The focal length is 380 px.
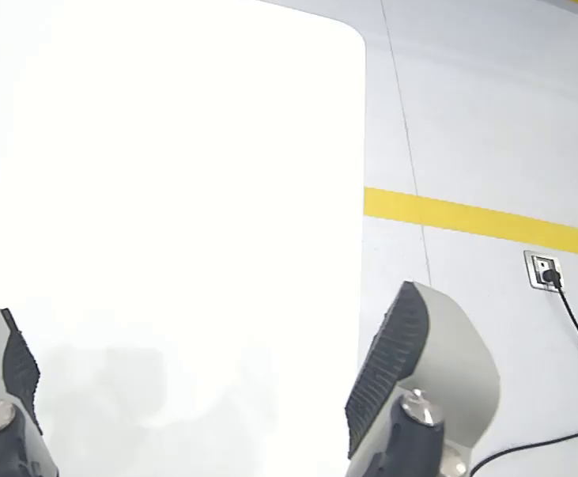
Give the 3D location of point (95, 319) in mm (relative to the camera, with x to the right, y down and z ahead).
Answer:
(-115, 50, 208)

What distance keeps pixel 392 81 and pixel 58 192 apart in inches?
52.69

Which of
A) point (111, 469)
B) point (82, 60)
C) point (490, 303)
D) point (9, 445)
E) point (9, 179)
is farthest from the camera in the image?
point (490, 303)

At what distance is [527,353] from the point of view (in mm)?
986

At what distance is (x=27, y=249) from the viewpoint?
0.706 ft

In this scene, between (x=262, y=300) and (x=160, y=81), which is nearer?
(x=262, y=300)

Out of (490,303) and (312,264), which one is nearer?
(312,264)

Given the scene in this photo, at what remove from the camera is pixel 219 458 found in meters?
0.194

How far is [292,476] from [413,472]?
161 millimetres

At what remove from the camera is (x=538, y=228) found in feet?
4.041

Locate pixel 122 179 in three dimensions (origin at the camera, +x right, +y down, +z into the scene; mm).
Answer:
(-116, -39, 256)

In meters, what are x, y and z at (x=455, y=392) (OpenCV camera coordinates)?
(0.035, 0.034, 0.086)

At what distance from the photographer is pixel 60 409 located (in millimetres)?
182

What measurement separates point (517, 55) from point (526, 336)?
1.222m

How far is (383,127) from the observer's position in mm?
1259

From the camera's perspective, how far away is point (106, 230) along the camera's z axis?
0.772 ft

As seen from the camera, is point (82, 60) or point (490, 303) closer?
point (82, 60)

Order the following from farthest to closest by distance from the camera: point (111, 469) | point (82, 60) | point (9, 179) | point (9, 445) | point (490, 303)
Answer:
point (490, 303), point (82, 60), point (9, 179), point (111, 469), point (9, 445)

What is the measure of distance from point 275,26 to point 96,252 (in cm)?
27.9

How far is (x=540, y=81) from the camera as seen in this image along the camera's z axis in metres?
1.649

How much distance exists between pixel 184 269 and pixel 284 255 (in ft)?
0.223

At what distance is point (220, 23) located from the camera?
0.358 meters

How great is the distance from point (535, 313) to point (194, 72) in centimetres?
106.5
